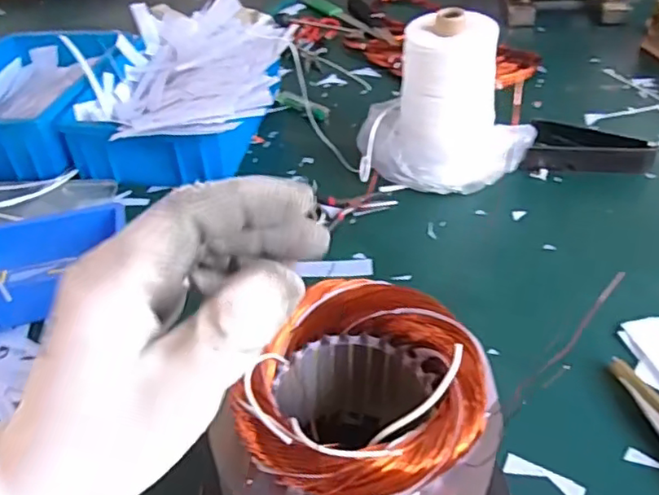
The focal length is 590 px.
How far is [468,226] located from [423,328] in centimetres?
30.0

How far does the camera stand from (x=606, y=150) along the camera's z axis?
0.675m

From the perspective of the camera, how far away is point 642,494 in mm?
403

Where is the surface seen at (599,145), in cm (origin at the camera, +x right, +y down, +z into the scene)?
(29.9, -11.5, 68.9)

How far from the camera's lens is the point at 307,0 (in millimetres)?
1096

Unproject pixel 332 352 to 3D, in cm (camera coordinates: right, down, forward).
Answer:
(0.1, 6.3, 35.8)

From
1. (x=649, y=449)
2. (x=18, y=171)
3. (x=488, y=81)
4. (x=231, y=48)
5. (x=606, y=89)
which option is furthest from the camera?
(x=606, y=89)

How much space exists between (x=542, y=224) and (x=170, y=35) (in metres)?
0.549

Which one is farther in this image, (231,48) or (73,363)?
(231,48)

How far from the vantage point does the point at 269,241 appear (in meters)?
0.225

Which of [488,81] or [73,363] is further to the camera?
[488,81]

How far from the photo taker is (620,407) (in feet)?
1.468

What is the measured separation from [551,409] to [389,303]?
0.187m

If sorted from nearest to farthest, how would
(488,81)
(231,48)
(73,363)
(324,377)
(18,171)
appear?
(73,363), (324,377), (488,81), (18,171), (231,48)

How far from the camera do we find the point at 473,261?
1.909 ft

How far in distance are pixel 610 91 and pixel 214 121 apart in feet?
1.793

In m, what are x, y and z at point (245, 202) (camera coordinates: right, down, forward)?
(-0.029, -0.016, 0.201)

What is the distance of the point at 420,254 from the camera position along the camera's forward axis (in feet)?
1.933

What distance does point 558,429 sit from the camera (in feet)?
1.430

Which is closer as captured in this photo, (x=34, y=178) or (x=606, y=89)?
(x=34, y=178)

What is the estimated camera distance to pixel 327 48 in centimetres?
96.3

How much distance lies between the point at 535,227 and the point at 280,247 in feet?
1.442

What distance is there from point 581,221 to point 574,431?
9.80 inches
